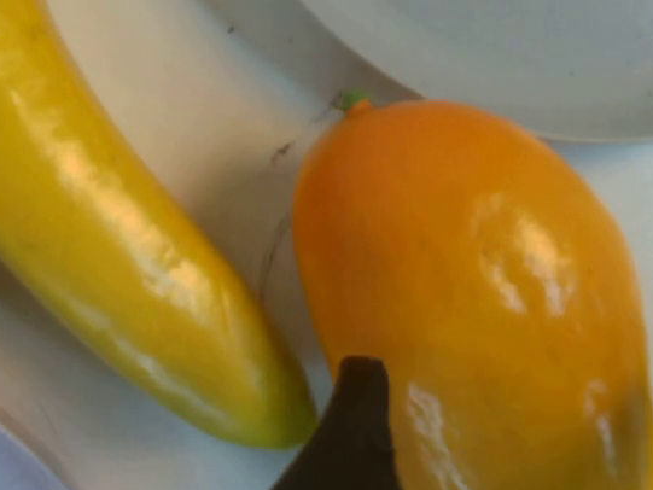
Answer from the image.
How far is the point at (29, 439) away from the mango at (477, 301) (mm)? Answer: 127 mm
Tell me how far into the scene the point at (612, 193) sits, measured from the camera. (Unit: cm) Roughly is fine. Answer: 18 cm
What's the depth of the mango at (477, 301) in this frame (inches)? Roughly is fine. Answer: 5 in
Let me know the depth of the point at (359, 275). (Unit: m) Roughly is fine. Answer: 0.13 m
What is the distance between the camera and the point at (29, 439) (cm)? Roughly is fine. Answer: 19 cm
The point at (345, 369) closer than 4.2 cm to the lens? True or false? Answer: false
